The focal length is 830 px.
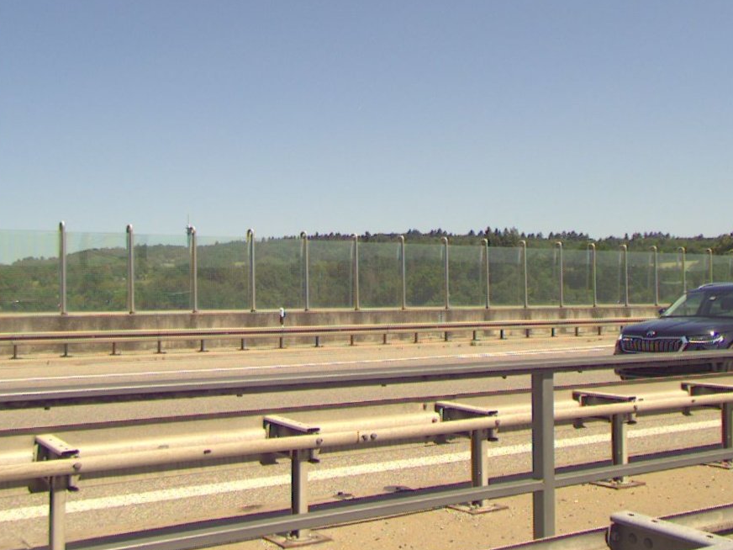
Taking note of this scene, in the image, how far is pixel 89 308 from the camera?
2287 centimetres

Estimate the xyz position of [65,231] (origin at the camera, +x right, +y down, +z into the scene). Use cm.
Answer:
(-848, -118, 2256)

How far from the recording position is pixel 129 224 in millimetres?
23688

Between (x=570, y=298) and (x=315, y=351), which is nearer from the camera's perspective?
(x=315, y=351)

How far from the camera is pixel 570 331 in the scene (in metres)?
31.9

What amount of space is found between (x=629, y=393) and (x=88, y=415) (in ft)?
21.5

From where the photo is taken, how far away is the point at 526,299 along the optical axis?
33.3 m

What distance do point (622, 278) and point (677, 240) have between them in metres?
4.24

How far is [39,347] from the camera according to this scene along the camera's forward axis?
21694 mm

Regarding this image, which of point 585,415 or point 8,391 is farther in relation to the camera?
point 8,391

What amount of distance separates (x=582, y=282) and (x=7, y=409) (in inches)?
1136

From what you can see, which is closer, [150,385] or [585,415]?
[585,415]

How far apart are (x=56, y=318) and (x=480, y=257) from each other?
16.3 meters

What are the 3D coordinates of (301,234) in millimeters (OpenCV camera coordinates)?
(-2169, -1280, 27062)

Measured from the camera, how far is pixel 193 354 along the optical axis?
21.4 metres

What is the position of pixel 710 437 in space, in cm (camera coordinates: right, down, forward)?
(310, 142, 786)

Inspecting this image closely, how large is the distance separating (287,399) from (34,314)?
13.2 meters

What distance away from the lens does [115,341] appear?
23294 mm

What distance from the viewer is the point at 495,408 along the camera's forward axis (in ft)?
19.2

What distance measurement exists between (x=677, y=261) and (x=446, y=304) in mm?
13723

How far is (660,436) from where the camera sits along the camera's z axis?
833cm

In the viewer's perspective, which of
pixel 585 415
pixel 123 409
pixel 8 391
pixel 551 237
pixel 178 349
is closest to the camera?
pixel 585 415

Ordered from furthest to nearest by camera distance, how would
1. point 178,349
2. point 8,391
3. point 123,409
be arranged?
point 178,349 > point 8,391 > point 123,409
